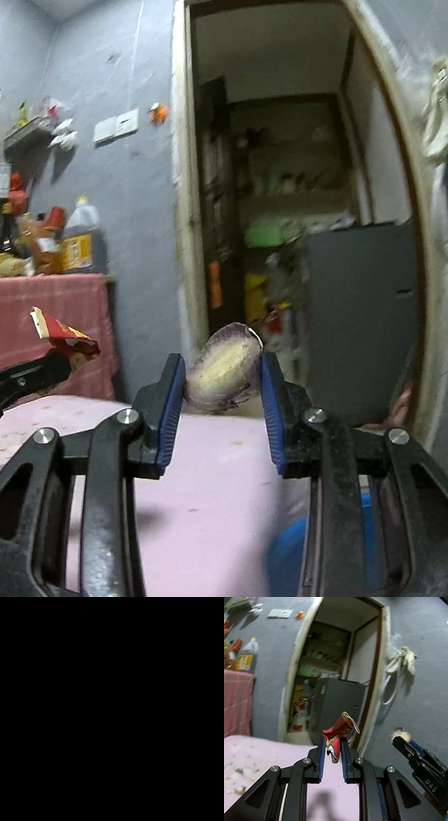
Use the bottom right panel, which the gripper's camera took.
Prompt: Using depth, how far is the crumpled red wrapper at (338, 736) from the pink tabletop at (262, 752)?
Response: About 0.298 metres apart.

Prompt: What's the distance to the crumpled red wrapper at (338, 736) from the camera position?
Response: Maybe 0.113 metres.

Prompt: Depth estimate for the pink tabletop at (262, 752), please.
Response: I'd estimate 0.258 metres.

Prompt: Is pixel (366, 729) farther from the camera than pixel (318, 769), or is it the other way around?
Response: Pixel (366, 729) is more distant.

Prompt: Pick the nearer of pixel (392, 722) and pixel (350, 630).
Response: Pixel (392, 722), I think.

